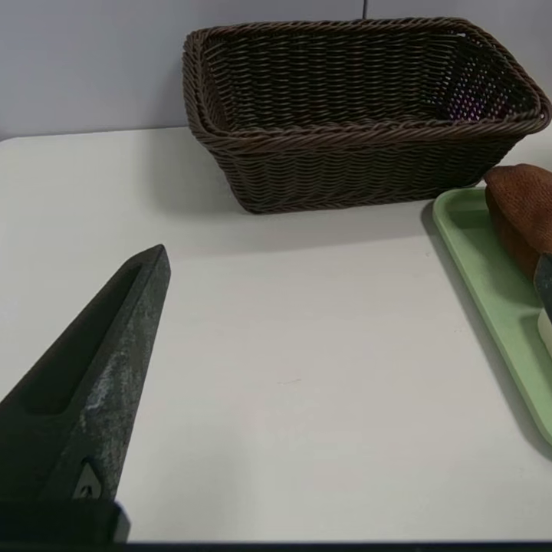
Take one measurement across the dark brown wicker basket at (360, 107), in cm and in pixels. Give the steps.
Physical span: about 29.7 cm
Opposite edges: (187, 123), (548, 97)
Span in pixels = sqrt((548 - 187)^2 + (123 - 97)^2) = 362 px
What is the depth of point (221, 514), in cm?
27.7
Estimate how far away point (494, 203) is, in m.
0.41
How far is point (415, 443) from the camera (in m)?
0.31
